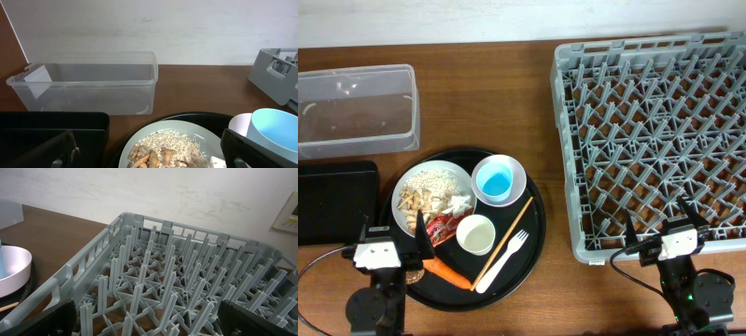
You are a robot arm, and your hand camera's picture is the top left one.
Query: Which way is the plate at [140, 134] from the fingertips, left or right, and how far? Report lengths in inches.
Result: left 0.6in
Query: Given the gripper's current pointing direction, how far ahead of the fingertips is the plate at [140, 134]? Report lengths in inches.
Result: around 5.8in
